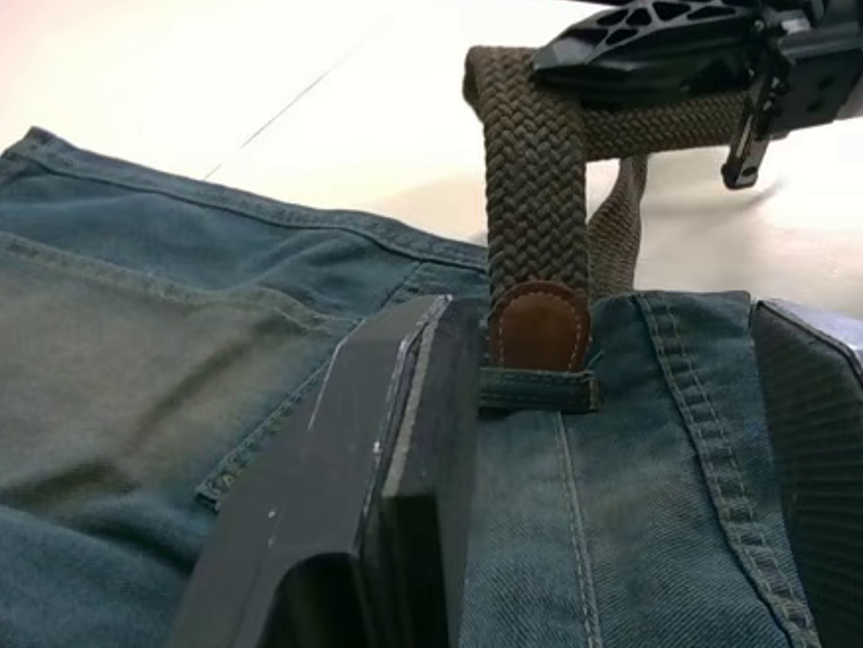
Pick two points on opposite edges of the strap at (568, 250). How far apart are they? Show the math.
Real span: about 8.9 cm
Edge pixels: (544, 368), (598, 110)
Apparent span = sqrt((598 - 544)^2 + (368 - 110)^2) = 264 px
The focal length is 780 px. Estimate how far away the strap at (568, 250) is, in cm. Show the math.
Depth = focal length * real span / apparent span = 780 * 8.9 / 264 = 26.3 cm
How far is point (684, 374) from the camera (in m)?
0.27
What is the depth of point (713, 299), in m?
0.30
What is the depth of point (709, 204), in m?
0.41
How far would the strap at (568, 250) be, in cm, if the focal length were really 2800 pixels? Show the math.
Depth = focal length * real span / apparent span = 2800 * 8.9 / 264 = 94.4 cm
